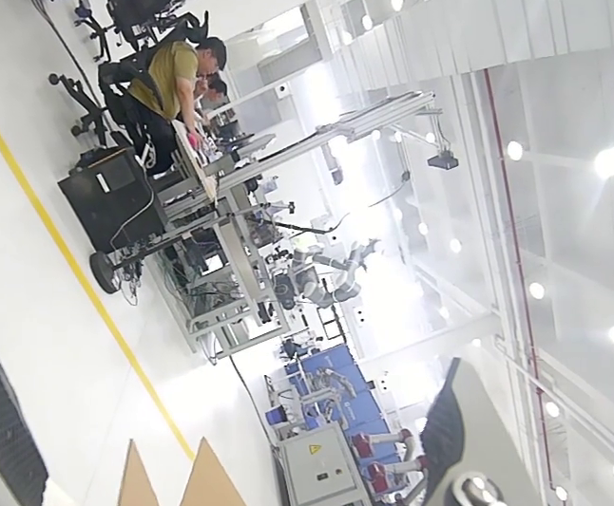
Q1. Looking at this photo, is the surface at (188, 55) farther from the camera than the surface at (558, 169)? Yes or no?
A1. no

Q2. Looking at this photo, is the surface at (299, 285) farther from the camera than the surface at (496, 130)? Yes or no?
A2. no

Q3. Looking at this photo, is the surface at (186, 319) farther from the camera than the surface at (257, 433)? Yes or no?
A3. no

Q4. How far away from the viewer does the surface at (182, 290) sit? Reply in plain English.
A4. Approximately 4.26m.

Q5. The surface at (186, 319) and the surface at (188, 55): distance? Reply in plain English.
A5. 2.15m

